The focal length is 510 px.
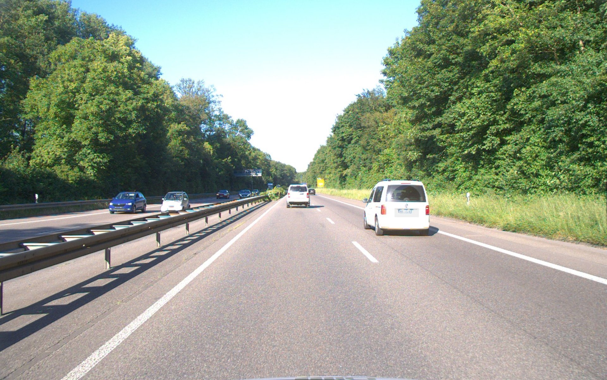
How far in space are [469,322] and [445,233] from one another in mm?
12176

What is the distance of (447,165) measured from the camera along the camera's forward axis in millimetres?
37566

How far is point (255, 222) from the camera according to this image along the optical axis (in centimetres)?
2302

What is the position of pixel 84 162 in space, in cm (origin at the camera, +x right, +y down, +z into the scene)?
(-2125, -222, 4847)

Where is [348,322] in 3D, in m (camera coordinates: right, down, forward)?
(0.47, 1.52, 6.01)

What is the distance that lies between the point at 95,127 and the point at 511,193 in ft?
120

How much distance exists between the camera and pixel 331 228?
1998cm

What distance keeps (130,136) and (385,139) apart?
40.0m

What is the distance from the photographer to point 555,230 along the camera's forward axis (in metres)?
16.4

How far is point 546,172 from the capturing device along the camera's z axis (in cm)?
2357

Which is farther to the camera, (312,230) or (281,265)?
(312,230)

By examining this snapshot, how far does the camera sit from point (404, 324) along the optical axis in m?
5.90

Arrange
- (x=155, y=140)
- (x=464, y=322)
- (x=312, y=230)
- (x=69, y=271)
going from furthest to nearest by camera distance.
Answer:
(x=155, y=140), (x=312, y=230), (x=69, y=271), (x=464, y=322)

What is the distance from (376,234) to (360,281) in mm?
9082

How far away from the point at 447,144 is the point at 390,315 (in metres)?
32.1

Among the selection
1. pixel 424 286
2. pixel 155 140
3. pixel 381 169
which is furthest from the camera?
pixel 381 169

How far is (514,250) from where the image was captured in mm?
13113

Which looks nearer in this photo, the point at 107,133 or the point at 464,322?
the point at 464,322

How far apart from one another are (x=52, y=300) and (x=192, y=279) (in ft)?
6.95

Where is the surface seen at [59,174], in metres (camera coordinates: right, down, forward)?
(-21.19, -0.98, 43.46)

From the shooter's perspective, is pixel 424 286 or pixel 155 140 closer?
pixel 424 286

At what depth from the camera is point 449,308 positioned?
6.61 m

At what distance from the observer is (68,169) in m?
44.3
